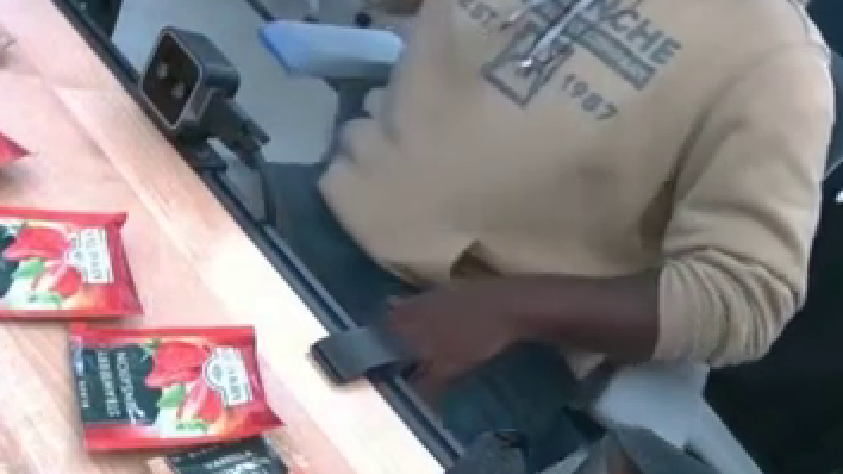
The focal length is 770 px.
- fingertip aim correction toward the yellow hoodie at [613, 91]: 2.8in to the right and 0.7in up
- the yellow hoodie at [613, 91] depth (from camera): 20.2in
